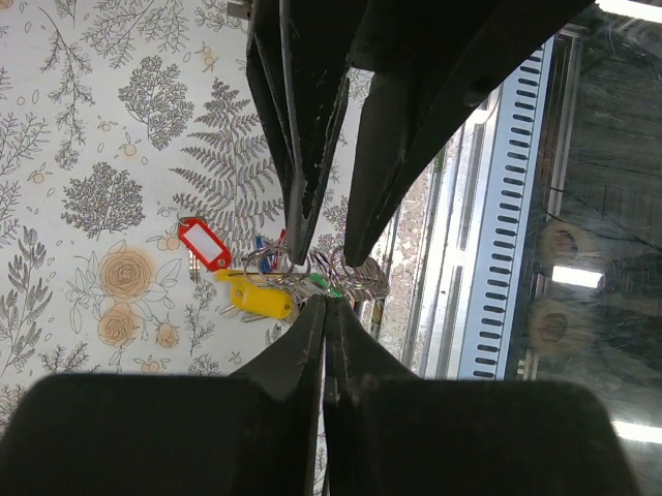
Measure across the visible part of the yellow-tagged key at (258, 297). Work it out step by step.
True size ≈ 6.5 cm
Edge pixels: (215, 278), (289, 312)
Apparent size = √((289 - 215)² + (312 - 278)²) = 81 px
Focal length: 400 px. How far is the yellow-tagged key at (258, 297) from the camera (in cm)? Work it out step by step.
Depth = focal length · true size / apparent size = 400 · 6.5 / 81 = 32.1 cm
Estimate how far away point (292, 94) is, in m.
0.104
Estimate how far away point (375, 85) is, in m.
0.141
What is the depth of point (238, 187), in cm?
32.2
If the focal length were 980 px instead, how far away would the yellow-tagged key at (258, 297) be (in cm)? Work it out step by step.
Depth = focal length · true size / apparent size = 980 · 6.5 / 81 = 78.6 cm
